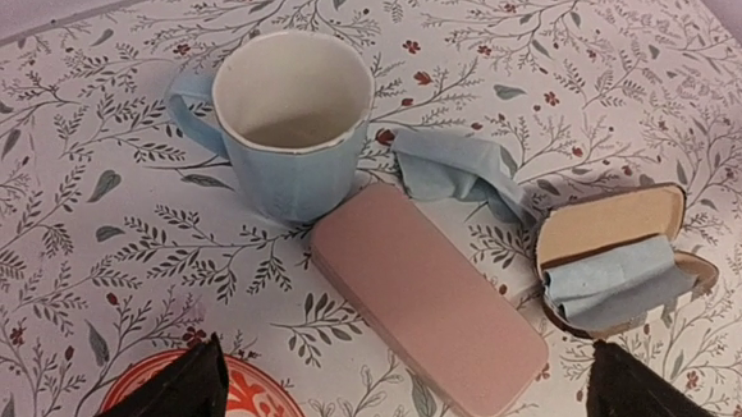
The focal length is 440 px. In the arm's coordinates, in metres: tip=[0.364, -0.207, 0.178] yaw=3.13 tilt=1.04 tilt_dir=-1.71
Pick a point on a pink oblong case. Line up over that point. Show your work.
Pink oblong case: at (384, 255)
Spot straight below the gripper: (345, 392)
Gap right in the image ≈ 0.017 m
Gap up in the image ≈ 0.082 m
Image right, in the arm's axes = (cos(yaw), sin(yaw)) = (cos(3.13), sin(3.13)) = (-1.000, 0.012)
Image up, in the arm's axes = (-sin(yaw), cos(yaw)) = (-0.012, -1.000)
Move = gap right * image right + gap up * image up = 0.017 * (-1.000, 0.012) + 0.082 * (-0.012, -1.000) = (-0.018, -0.082) m
Goal = tip + move = (0.364, -0.207) + (-0.018, -0.082) = (0.346, -0.289) m
Length of the move = sqrt((-0.018)^2 + (-0.082)^2) = 0.084 m
Lined up before the move (within 0.02 m)? 0.084 >= 0.02, so no
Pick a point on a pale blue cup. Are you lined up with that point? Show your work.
Pale blue cup: at (289, 95)
Spot straight below the gripper: (345, 392)
Gap right in the image ≈ -0.050 m
Gap up in the image ≈ 0.162 m
Image right, in the arm's axes = (cos(yaw), sin(yaw)) = (cos(3.13), sin(3.13)) = (-1.000, 0.012)
Image up, in the arm's axes = (-sin(yaw), cos(yaw)) = (-0.012, -1.000)
Move = gap right * image right + gap up * image up = -0.050 * (-1.000, 0.012) + 0.162 * (-0.012, -1.000) = (0.048, -0.163) m
Goal = tip + move = (0.364, -0.207) + (0.048, -0.163) = (0.412, -0.370) m
Length of the move = sqrt(0.048^2 + (-0.163)^2) = 0.170 m
Lined up (within 0.02 m)? 0.170 >= 0.02, so no
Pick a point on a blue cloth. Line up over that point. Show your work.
Blue cloth: at (443, 165)
Spot straight below the gripper: (345, 392)
Gap right in the image ≈ 0.060 m
Gap up in the image ≈ 0.158 m
Image right, in the arm's axes = (cos(yaw), sin(yaw)) = (cos(3.13), sin(3.13)) = (-1.000, 0.012)
Image up, in the arm's axes = (-sin(yaw), cos(yaw)) = (-0.012, -1.000)
Move = gap right * image right + gap up * image up = 0.060 * (-1.000, 0.012) + 0.158 * (-0.012, -1.000) = (-0.062, -0.157) m
Goal = tip + move = (0.364, -0.207) + (-0.062, -0.157) = (0.302, -0.364) m
Length of the move = sqrt((-0.062)^2 + (-0.157)^2) = 0.169 m
Lined up before the move (within 0.02 m)? 0.169 >= 0.02, so no
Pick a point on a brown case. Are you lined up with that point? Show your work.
Brown case: at (580, 229)
Spot straight below the gripper: (345, 392)
Gap right in the image ≈ 0.156 m
Gap up in the image ≈ 0.106 m
Image right, in the arm's axes = (cos(yaw), sin(yaw)) = (cos(3.13), sin(3.13)) = (-1.000, 0.012)
Image up, in the arm's axes = (-sin(yaw), cos(yaw)) = (-0.012, -1.000)
Move = gap right * image right + gap up * image up = 0.156 * (-1.000, 0.012) + 0.106 * (-0.012, -1.000) = (-0.157, -0.104) m
Goal = tip + move = (0.364, -0.207) + (-0.157, -0.104) = (0.207, -0.311) m
Length of the move = sqrt((-0.157)^2 + (-0.104)^2) = 0.188 m
Lined up (within 0.02 m)? 0.188 >= 0.02, so no
